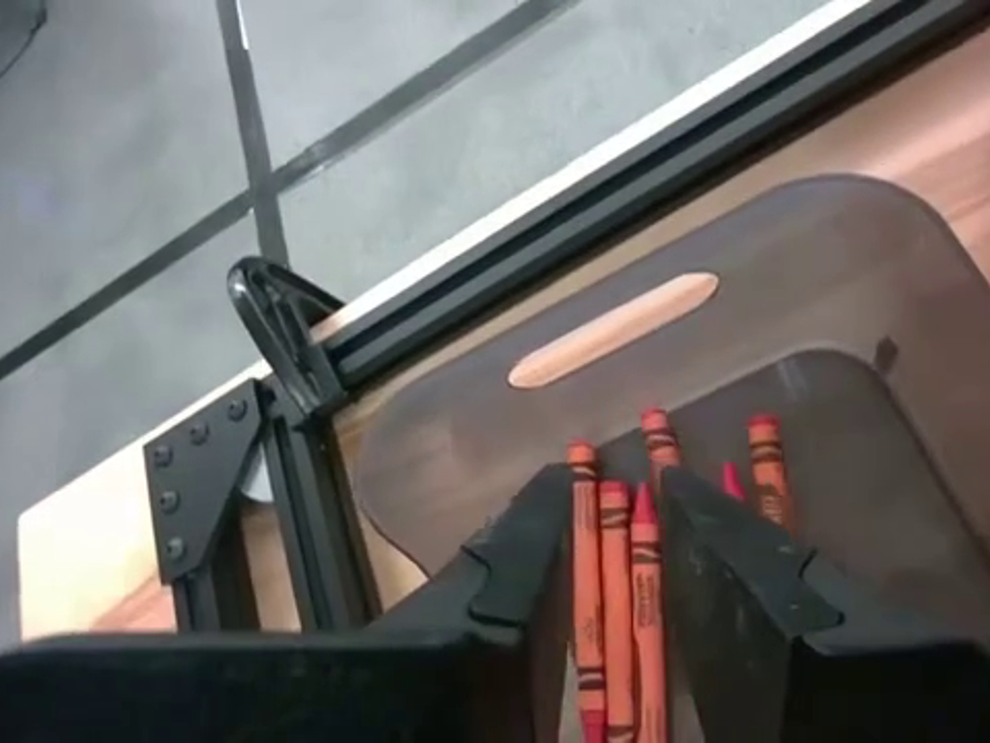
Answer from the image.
- Tell me how much farther the gripper must advance to line up with the grey bin at (922, 413).
[1] 7.7 cm [2] 14.8 cm
- 1
- How much should the claw move across and up or down to aim at the red crayon at (642, 599)?
[1] 1.4 cm to the right, then 7.0 cm down [2] 1.4 cm to the right, then 7.0 cm up
- 1
- Please tell me the depth of the red crayon at (642, 599) as seen from the camera.
[1] 40.0 cm [2] 83.1 cm [3] 19.2 cm
- 3
- Is the grey bin at (922, 413) positioned to the left or right of the gripper in this frame?
[1] left [2] right
- 2
